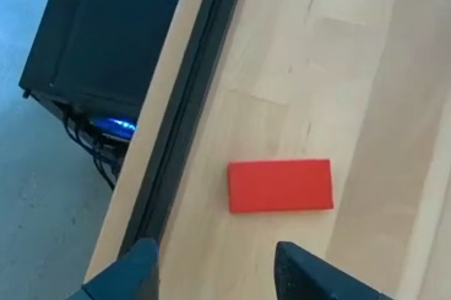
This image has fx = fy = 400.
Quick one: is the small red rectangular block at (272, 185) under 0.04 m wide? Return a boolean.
True

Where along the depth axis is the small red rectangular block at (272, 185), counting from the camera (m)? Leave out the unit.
0.235

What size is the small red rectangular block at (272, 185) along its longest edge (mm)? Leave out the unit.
61

